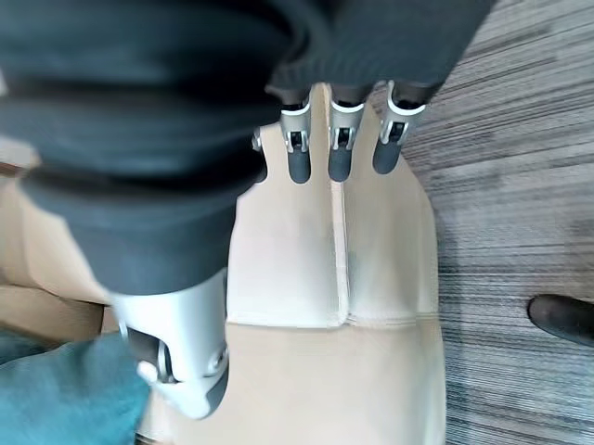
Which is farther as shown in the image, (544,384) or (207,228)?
(544,384)

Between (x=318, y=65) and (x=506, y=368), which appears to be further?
(x=506, y=368)

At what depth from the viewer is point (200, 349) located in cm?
7.9

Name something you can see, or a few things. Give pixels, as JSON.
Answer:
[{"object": "blue cushion", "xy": [64, 389]}]

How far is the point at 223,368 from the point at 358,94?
0.114 m

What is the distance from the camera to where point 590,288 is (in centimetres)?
49.0

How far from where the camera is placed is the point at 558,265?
51.3 centimetres

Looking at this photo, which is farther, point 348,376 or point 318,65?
point 348,376

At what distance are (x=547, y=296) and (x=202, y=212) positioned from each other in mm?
668

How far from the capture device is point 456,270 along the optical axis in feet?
1.915

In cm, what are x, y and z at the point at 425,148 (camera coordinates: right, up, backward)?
(31.0, 19.1, -63.8)

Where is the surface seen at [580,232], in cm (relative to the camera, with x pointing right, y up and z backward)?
(51.5, 0.8, -50.2)

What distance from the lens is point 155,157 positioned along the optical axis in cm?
4.7

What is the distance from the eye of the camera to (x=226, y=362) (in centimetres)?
9.4

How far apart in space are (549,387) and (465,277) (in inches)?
8.61

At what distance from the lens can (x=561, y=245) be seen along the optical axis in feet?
1.684

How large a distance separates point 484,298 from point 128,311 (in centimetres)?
64.7

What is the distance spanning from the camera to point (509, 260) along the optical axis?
543mm
